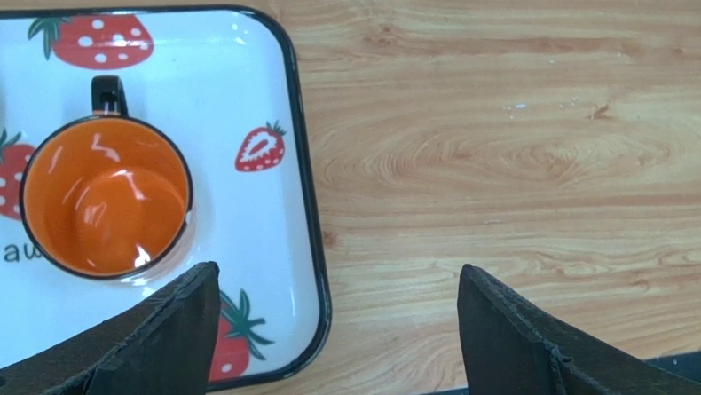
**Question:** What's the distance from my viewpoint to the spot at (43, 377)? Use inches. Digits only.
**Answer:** 2.9

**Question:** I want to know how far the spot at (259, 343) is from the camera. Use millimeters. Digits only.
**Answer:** 381

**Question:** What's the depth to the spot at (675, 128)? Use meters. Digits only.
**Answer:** 0.505

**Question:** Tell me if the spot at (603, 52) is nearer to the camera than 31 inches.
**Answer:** Yes.

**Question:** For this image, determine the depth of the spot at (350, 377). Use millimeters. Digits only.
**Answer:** 394

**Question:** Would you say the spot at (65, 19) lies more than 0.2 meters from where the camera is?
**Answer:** Yes.

